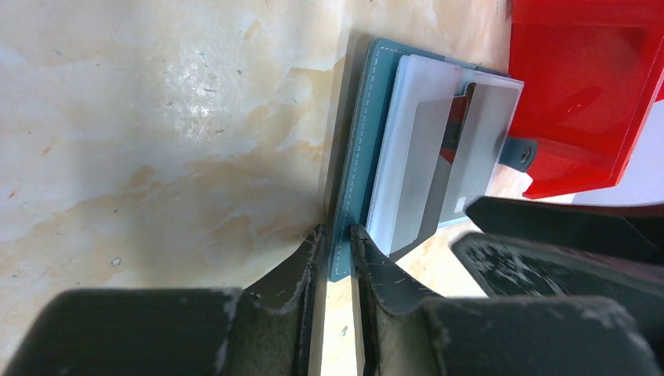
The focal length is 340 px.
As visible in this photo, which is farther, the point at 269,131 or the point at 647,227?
the point at 647,227

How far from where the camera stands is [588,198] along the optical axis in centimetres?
64.5

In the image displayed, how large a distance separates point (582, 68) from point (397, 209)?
14.4cm

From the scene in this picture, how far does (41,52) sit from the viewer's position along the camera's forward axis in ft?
0.23

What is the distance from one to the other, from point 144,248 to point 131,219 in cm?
1.1

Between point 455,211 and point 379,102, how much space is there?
0.12 metres

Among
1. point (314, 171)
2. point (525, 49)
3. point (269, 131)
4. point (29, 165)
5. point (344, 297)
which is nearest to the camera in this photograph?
point (29, 165)

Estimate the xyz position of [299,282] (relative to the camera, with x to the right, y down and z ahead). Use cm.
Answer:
(-0.9, 2.3, 8.2)

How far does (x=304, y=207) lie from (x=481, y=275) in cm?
7.9

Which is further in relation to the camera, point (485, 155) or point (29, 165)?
point (485, 155)

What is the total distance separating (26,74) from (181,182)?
1.65 inches

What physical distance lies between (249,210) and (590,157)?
217 millimetres

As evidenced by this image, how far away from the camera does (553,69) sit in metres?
0.21

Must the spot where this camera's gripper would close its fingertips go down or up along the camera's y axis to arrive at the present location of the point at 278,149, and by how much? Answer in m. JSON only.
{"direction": "up", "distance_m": 0.033}

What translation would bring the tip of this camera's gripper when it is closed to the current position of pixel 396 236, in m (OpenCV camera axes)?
(0.030, 0.005, 0.024)

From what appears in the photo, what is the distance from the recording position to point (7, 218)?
0.248 feet

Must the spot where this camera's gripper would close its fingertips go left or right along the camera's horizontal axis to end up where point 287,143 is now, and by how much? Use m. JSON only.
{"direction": "left", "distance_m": 0.018}

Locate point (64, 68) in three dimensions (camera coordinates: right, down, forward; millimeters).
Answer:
(-60, -26, 73)

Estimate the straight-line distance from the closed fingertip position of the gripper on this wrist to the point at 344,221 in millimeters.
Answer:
6

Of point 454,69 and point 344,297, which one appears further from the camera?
point 344,297

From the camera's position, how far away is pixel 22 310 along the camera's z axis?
0.08 meters

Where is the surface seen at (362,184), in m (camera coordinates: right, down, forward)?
(0.011, -0.001, 0.146)

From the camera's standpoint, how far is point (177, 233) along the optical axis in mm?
105

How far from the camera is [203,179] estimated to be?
0.10 m

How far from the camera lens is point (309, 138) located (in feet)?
0.42

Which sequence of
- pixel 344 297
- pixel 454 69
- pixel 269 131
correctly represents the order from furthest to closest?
pixel 344 297, pixel 454 69, pixel 269 131

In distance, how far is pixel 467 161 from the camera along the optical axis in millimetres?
204
